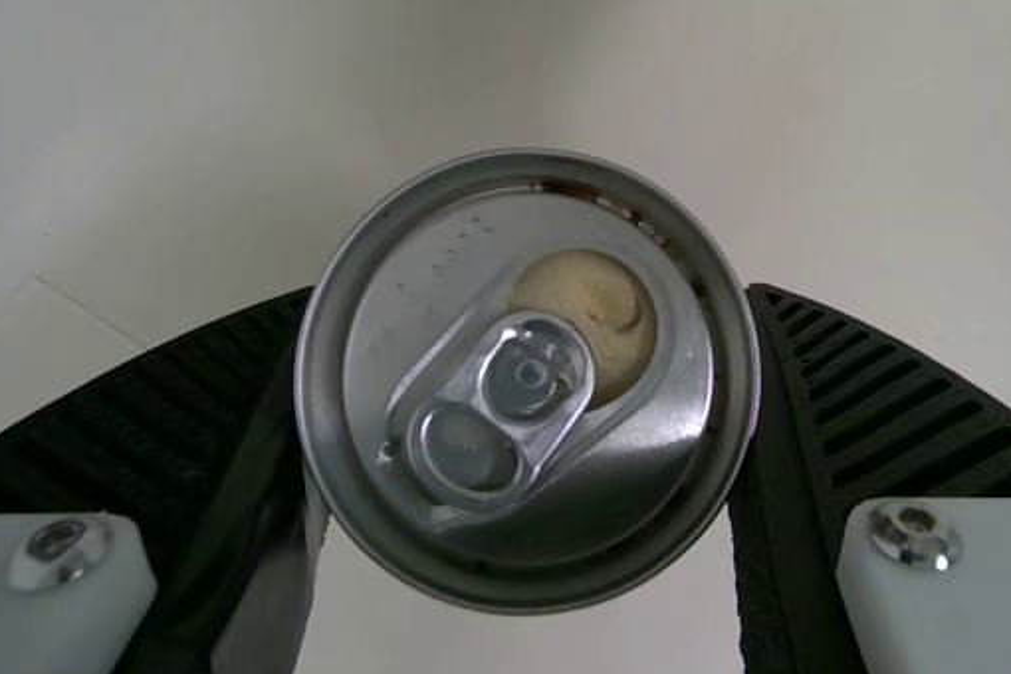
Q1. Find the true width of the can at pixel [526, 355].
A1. ~5.8 cm

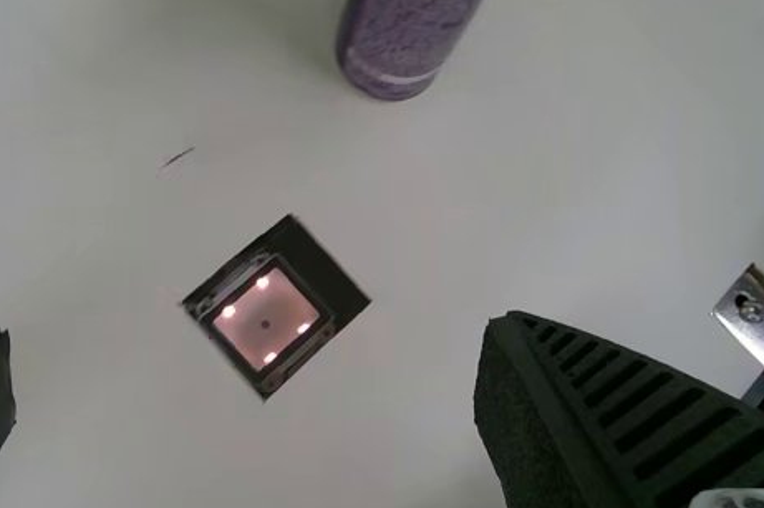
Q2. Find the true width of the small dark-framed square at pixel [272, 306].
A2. ~6.9 cm

